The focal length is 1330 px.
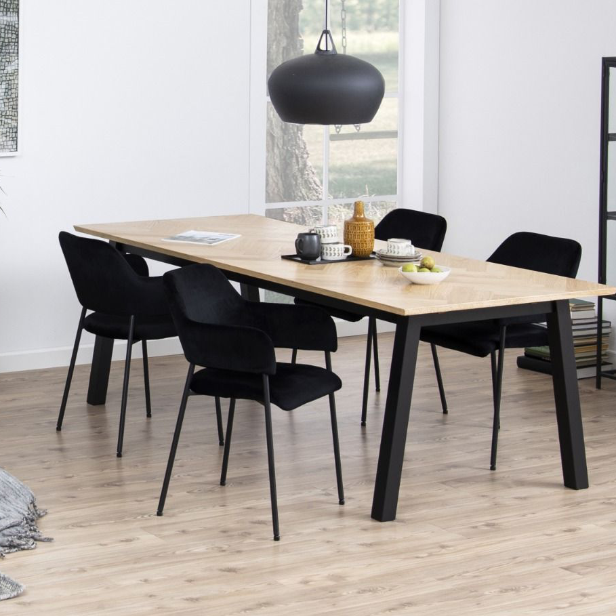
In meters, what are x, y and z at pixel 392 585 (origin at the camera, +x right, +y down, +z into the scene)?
(0.25, 0.84, 4.04)

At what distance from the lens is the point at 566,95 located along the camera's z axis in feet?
23.0

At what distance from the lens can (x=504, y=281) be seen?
4.94 meters

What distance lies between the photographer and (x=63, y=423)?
5845 millimetres

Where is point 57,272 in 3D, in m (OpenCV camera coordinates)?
(-1.30, -0.18, 6.90)

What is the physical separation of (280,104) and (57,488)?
165 cm

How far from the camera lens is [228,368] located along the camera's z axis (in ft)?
14.6

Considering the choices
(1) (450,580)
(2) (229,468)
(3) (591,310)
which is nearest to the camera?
(1) (450,580)

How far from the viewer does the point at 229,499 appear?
4818 mm

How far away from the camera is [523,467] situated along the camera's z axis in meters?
5.24

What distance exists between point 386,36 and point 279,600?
15.2 ft

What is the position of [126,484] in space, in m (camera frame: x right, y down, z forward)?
(-0.68, 0.66, 5.01)

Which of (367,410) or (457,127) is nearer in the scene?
(367,410)

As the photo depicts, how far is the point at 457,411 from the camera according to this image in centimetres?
609

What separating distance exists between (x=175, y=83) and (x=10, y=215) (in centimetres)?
112

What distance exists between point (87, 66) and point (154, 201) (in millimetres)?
796

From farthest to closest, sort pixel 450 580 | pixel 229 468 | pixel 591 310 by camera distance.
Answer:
1. pixel 591 310
2. pixel 229 468
3. pixel 450 580

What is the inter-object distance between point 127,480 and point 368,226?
141cm

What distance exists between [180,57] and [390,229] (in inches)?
60.1

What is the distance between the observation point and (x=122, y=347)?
23.7ft

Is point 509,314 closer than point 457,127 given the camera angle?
Yes

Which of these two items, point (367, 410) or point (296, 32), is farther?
point (296, 32)

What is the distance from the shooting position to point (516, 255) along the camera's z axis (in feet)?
19.0
